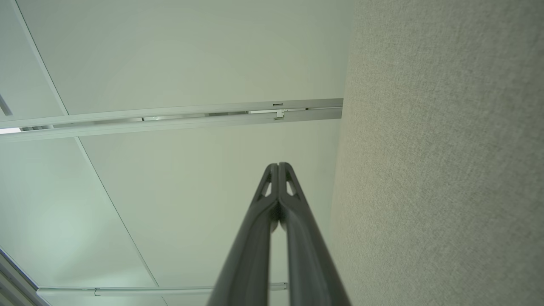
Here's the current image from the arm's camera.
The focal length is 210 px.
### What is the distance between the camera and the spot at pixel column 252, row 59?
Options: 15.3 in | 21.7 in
21.7 in

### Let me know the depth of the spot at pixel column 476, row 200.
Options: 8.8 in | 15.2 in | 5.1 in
5.1 in

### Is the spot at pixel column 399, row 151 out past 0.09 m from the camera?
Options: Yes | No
Yes

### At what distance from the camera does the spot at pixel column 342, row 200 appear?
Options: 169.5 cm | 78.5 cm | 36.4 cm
36.4 cm

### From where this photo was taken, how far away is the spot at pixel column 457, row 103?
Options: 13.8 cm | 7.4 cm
13.8 cm

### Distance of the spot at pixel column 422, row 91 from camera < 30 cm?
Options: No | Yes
Yes

